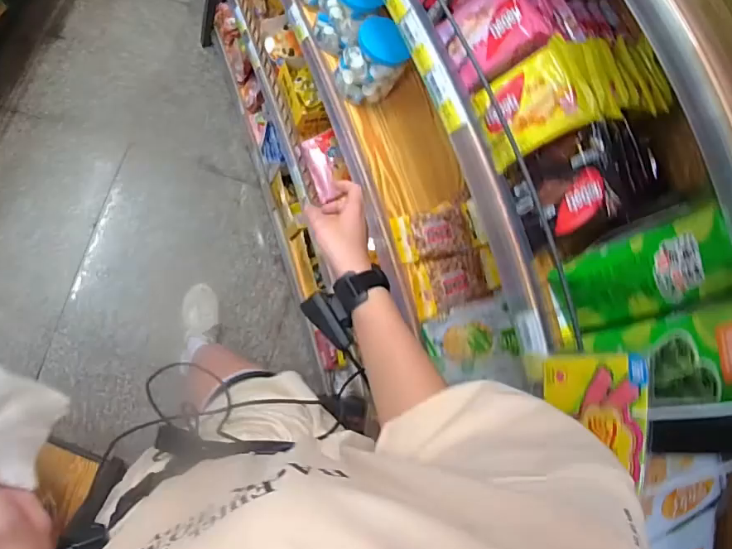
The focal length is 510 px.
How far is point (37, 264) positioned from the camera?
1.226 metres

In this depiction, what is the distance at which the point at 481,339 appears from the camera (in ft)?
2.468

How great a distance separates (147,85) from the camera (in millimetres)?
1437

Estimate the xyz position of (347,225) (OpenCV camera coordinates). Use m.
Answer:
(-0.020, -0.054, 0.559)

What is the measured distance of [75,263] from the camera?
126.3 centimetres

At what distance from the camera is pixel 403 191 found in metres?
0.870

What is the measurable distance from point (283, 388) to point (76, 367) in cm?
87.5

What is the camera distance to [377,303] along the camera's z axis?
504 mm

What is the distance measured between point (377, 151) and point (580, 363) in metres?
0.533

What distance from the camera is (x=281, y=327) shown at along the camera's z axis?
1.463 metres

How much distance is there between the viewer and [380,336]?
49.4 centimetres

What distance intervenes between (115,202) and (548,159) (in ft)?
4.010

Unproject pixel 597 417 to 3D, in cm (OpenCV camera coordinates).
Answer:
(23.6, 14.0, 45.1)

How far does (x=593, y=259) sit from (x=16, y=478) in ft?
1.913

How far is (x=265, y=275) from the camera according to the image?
4.903ft

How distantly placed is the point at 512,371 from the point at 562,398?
229 mm

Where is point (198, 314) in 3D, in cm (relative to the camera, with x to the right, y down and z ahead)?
(-43.0, 10.7, 127.1)

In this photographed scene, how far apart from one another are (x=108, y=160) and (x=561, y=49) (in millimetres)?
1312
